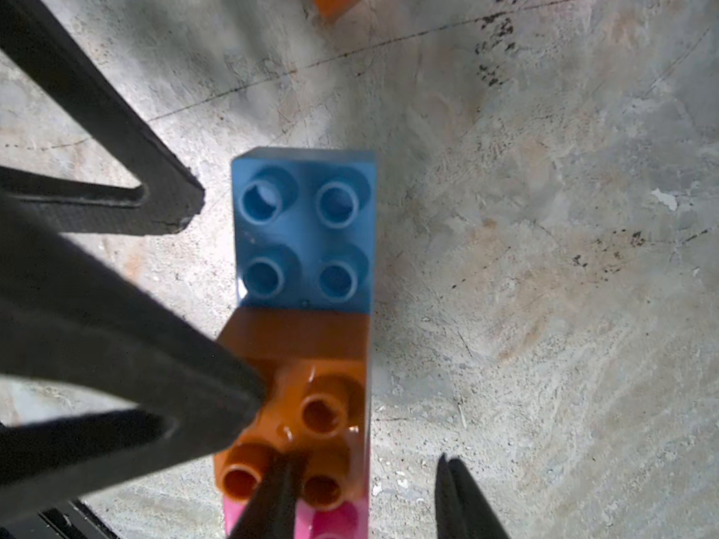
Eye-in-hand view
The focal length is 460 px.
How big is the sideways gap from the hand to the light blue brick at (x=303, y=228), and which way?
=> Left 0.01 metres.
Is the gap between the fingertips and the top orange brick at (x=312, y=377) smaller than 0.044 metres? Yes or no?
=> Yes.
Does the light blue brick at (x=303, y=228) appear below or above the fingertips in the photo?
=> Above.
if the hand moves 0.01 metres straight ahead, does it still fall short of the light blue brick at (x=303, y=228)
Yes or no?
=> Yes.
